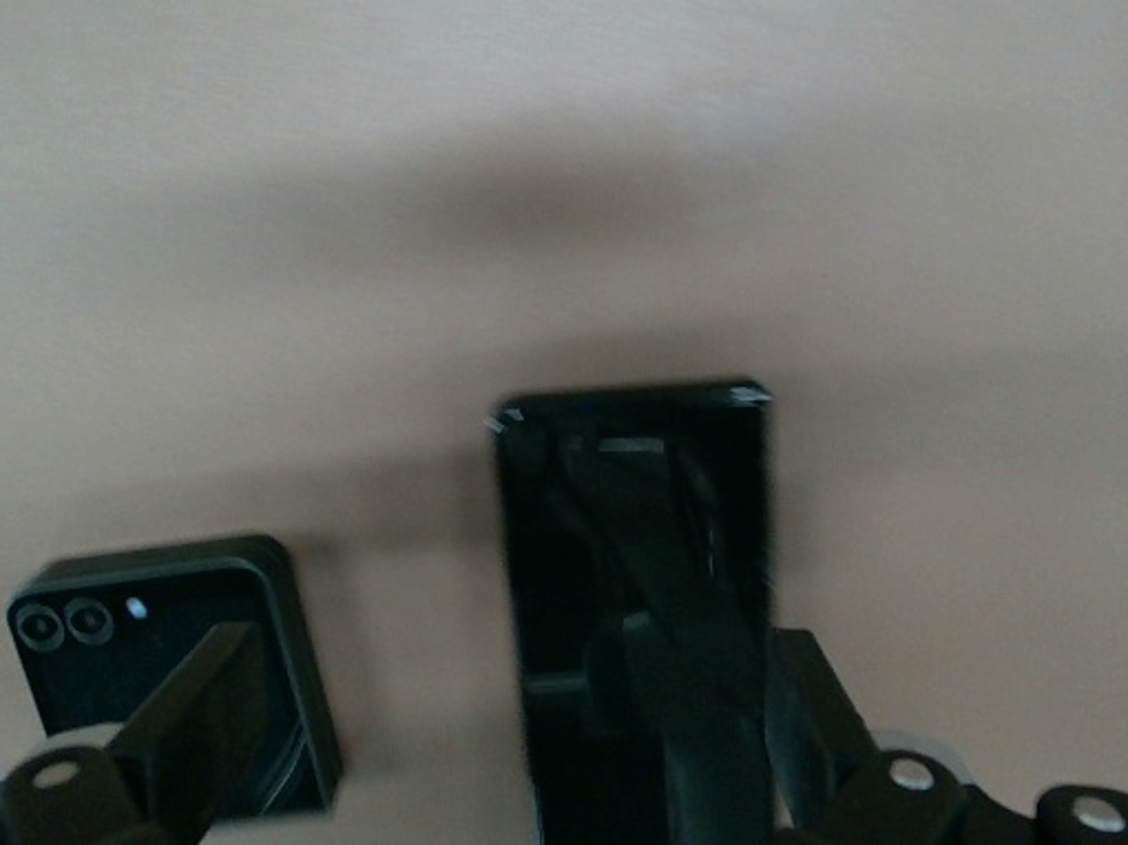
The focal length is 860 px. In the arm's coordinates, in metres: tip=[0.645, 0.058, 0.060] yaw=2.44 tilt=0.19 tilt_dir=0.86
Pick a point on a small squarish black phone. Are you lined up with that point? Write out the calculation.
Small squarish black phone: at (124, 633)
Going straight down, the gripper lands at: (530, 503)
Error right in the image ~ -0.109 m
Error up in the image ~ -0.034 m
Image right, in the arm's axes = (cos(yaw), sin(yaw)) = (cos(2.44), sin(2.44)) = (-0.764, 0.645)
Image up, in the arm's axes = (-sin(yaw), cos(yaw)) = (-0.645, -0.764)
Move = error right * image right + error up * image up = -0.109 * (-0.764, 0.645) + (-0.034) * (-0.645, -0.764) = (0.105, -0.044) m
Goal = tip + move = (0.645, 0.058) + (0.105, -0.044) = (0.750, 0.014) m
Distance to move = sqrt(0.105**2 + (-0.044)**2) = 0.114 m
Lined up (within 0.02 m)? 0.114 >= 0.02, so no
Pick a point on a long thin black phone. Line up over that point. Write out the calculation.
Long thin black phone: at (620, 538)
Going straight down, the gripper lands at: (530, 503)
Error right in the image ~ 0.023 m
Error up in the image ~ -0.010 m
Image right, in the arm's axes = (cos(yaw), sin(yaw)) = (cos(2.44), sin(2.44)) = (-0.764, 0.645)
Image up, in the arm's axes = (-sin(yaw), cos(yaw)) = (-0.645, -0.764)
Move = error right * image right + error up * image up = 0.023 * (-0.764, 0.645) + (-0.010) * (-0.645, -0.764) = (-0.011, 0.022) m
Goal = tip + move = (0.645, 0.058) + (-0.011, 0.022) = (0.634, 0.080) m
Distance to move = sqrt((-0.011)**2 + 0.022**2) = 0.025 m
Already lined up (within 0.02 m)? 0.025 >= 0.02, so no
